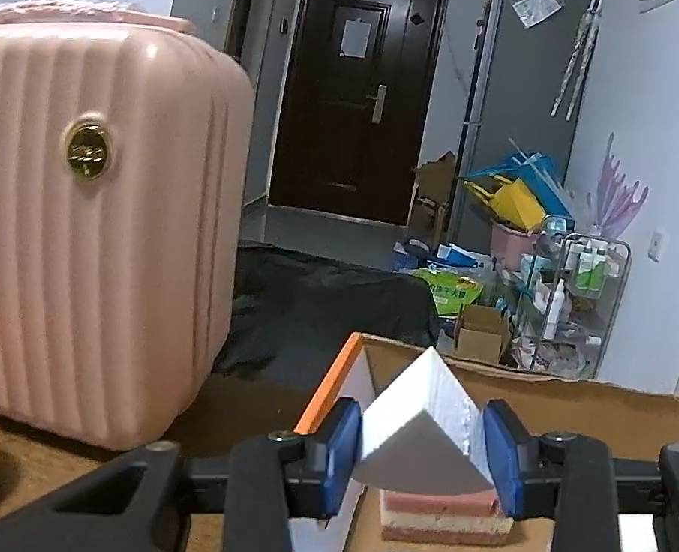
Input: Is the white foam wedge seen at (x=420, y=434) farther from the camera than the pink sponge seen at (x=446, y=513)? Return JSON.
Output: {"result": false}
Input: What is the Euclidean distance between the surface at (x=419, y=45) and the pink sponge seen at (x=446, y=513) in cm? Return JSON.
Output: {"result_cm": 444.8}
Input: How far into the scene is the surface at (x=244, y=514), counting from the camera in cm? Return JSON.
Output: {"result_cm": 7.6}
